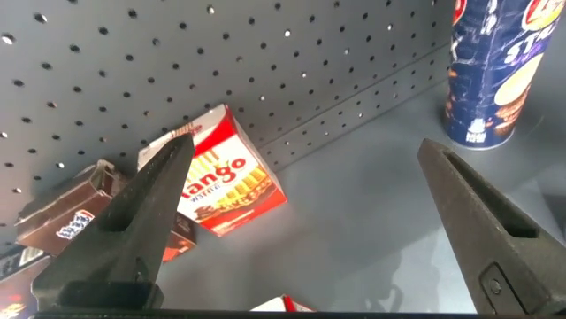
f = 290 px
How much distance separates the camera from point (238, 123) (cm)?
about 29.5cm
Looking at this photo, what's the depth of point (345, 222) (cm)?
about 31.7cm
Which of these two is further from the camera: point (409, 236), point (477, 280)?
point (409, 236)
i need the depth for point (293, 116)
I need it in cm.
about 33.4cm
If you stretched a string from point (345, 222) straight to point (293, 116), how long would it be (cm)?
about 13.2cm
Looking at this photo, is point (145, 216) farther from the camera than point (160, 15)? Answer yes or no.
no
Tell me how far it is between point (145, 216) and point (409, 236). I need it in cm.
about 26.9cm
